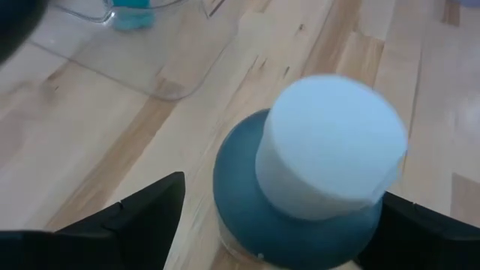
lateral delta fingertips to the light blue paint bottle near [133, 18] left: 13.3 centimeters
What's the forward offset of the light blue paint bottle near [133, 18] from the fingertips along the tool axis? approx. 20.5 centimeters
